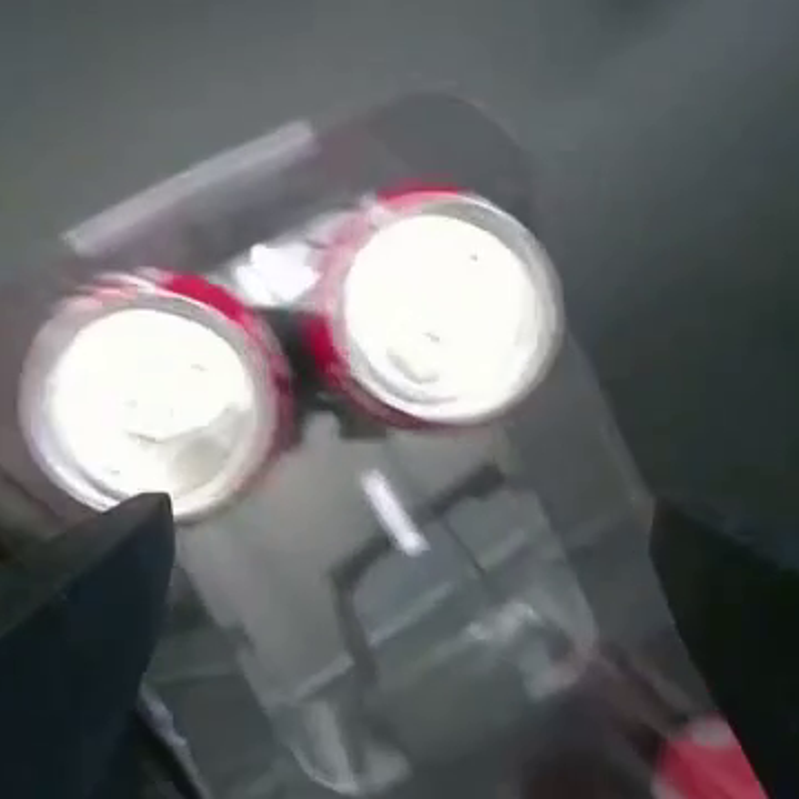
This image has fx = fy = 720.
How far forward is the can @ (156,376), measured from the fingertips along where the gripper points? About 9.3 cm.
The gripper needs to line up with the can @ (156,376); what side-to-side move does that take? Left: 6.6 cm.
